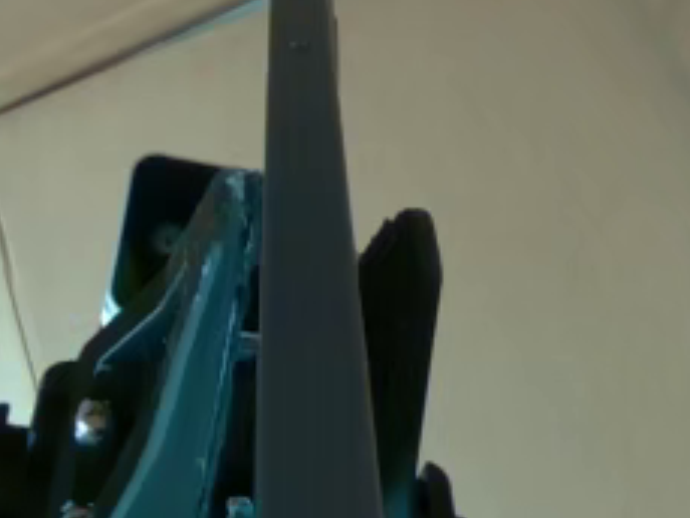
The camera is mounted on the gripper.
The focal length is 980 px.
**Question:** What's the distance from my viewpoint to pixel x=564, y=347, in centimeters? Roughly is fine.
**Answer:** 90 centimeters

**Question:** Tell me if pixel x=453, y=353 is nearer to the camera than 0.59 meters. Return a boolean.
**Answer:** false

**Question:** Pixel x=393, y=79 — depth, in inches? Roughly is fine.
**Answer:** 38 inches

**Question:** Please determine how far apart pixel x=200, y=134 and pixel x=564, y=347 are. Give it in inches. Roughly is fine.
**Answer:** 17 inches

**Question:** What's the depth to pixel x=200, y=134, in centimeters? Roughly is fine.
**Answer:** 101 centimeters

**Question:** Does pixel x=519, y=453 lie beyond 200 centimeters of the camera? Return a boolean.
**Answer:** false

